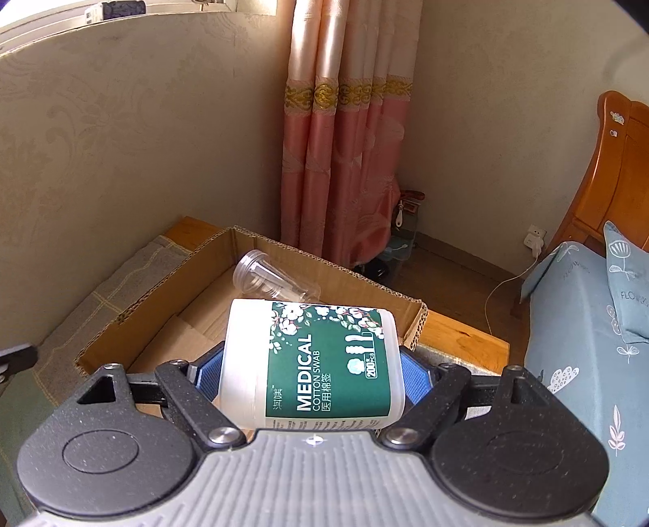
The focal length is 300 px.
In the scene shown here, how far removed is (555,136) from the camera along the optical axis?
2.511 feet

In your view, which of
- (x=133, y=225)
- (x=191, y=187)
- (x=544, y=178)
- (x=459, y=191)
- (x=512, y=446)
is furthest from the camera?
(x=459, y=191)

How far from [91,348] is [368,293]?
29.0 centimetres

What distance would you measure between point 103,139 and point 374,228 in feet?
2.958

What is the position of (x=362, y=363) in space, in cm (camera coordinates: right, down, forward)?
(1.9, 3.4, 11.8)

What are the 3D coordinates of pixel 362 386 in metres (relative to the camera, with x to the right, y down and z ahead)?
(0.018, 0.042, 0.112)

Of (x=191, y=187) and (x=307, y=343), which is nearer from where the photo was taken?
(x=307, y=343)

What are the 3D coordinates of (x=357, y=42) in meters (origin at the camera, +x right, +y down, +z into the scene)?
(0.084, -0.476, 0.467)

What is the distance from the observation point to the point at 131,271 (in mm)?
389

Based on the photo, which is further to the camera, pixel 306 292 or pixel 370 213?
pixel 370 213

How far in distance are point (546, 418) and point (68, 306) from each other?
0.498 m

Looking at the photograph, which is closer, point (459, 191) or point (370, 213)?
point (370, 213)

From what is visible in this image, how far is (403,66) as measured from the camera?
69.0cm

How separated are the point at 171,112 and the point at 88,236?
223 mm

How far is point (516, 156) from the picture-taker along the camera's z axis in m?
0.910

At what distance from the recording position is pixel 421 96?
3.155ft

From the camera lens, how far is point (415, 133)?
42.01 inches

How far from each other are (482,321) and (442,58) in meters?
1.041

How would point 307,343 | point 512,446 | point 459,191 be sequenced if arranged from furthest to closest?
1. point 459,191
2. point 307,343
3. point 512,446

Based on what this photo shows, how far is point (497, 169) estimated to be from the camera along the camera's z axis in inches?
38.77

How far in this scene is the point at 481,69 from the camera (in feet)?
2.548

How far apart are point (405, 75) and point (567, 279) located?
0.805m

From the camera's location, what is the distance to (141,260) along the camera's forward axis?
406mm
